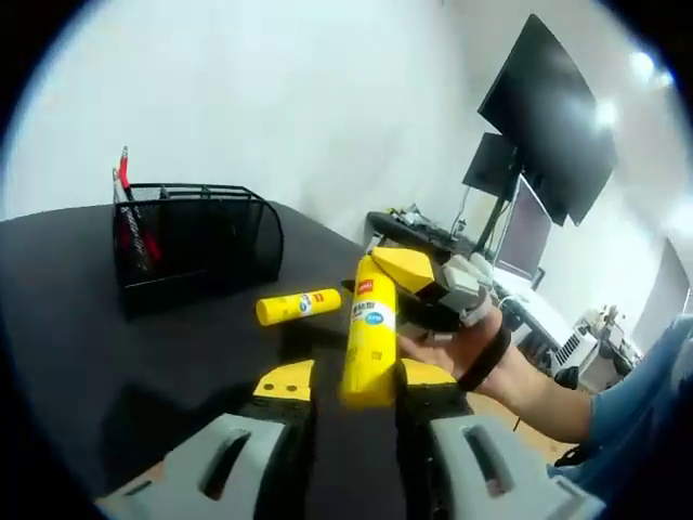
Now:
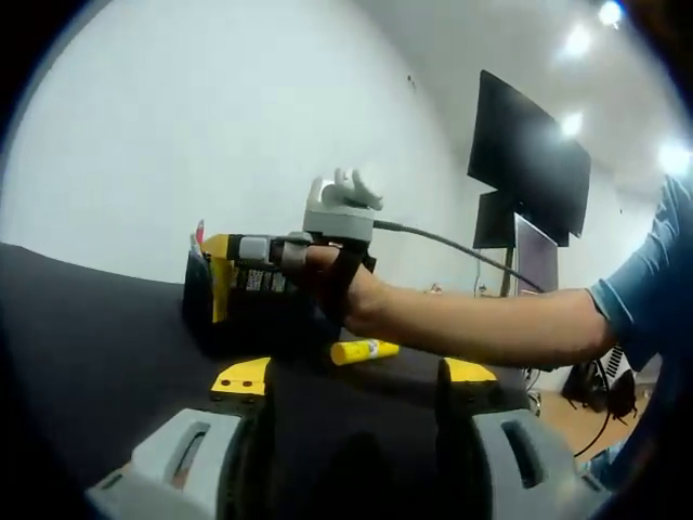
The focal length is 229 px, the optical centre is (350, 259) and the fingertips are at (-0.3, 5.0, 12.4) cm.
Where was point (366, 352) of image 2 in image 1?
[296, 310]
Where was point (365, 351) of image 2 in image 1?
[295, 309]
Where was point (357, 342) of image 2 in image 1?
[286, 298]
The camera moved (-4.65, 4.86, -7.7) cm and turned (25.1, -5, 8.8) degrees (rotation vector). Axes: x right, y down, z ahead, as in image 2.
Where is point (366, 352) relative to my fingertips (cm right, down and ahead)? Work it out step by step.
In image 1: (296, 310)
Lens distortion: small
Without the rotation = (296, 310) rotated by (-25.1, 5, -8.8) degrees = (326, 442)
Parallax in y = 442 - 352 = 90 px
Pixels from centre = 442 - 259 = 183 px
Depth = (focal length * move down - pixels from centre * move ahead) / parallax = (229 * 4.86 - 183 * (-7.7)) / 90 = (1112.94 - (-1409.1)) / 90 = 2522.04 / 90 = 28.0 cm
Right of the camera ≈ 2.1 cm
Down from the camera ≈ 12.0 cm
Offset = (right, down, depth) - fingertips = (2.1, 12.0, 28.0) - (-0.3, 5.0, 12.4) = (2.4, 7.0, 15.6) cm
If I closed now, would that point be between the fingertips? no
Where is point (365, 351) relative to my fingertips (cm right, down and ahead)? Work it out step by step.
In image 1: (295, 309)
Lens distortion: small
Without the rotation = (295, 309) rotated by (-25.1, 5, -8.8) degrees = (325, 441)
Parallax in y = 441 - 351 = 90 px
Pixels from centre = 441 - 259 = 182 px
Depth = (focal length * move down - pixels from centre * move ahead) / parallax = (229 * 4.86 - 182 * (-7.7)) / 90 = (1112.94 - (-1401.4)) / 90 = 2514.34 / 90 = 27.9 cm
Right of the camera ≈ 1.9 cm
Down from the camera ≈ 11.9 cm
Offset = (right, down, depth) - fingertips = (1.9, 11.9, 27.9) - (-0.3, 5.0, 12.4) = (2.2, 6.9, 15.5) cm
If I closed now, would that point be between the fingertips? no
